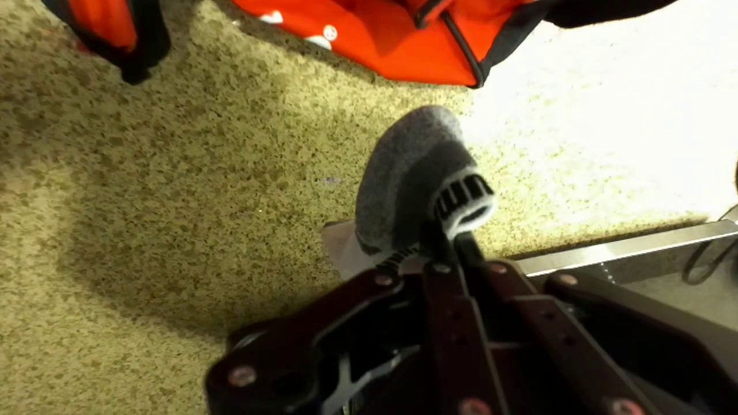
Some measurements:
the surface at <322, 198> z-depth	394 millimeters
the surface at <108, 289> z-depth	379 millimeters
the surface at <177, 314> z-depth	413 millimeters
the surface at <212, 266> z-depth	397 millimeters
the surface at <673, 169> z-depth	508 millimeters
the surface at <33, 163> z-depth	311 millimeters
